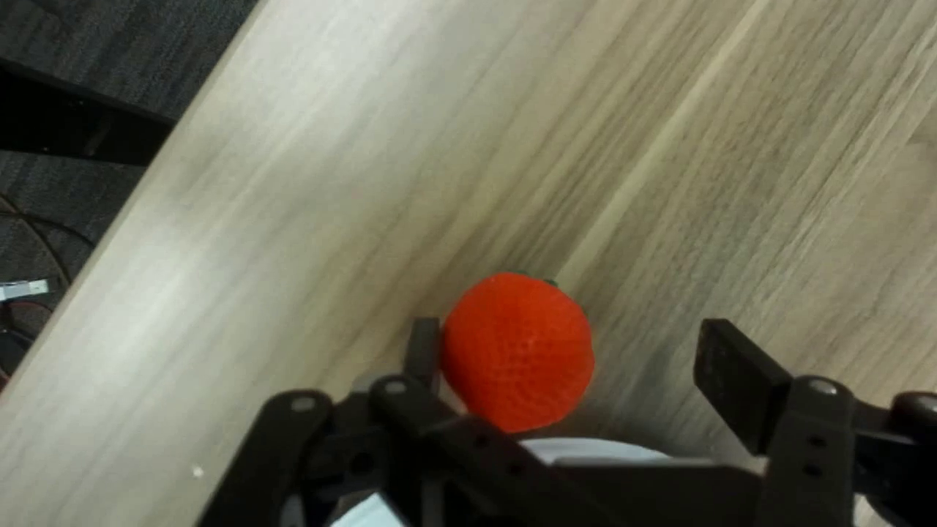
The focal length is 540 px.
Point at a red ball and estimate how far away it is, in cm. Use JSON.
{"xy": [517, 352], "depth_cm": 13.9}
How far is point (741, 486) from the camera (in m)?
0.091
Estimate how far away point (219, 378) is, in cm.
16.8
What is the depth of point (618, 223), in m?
0.183
